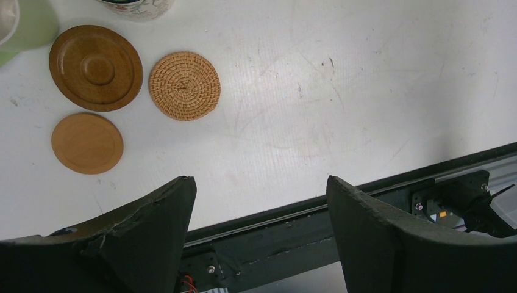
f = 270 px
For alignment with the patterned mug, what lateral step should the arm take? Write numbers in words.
thirteen centimetres to the left
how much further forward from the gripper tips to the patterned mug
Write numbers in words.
twenty-four centimetres
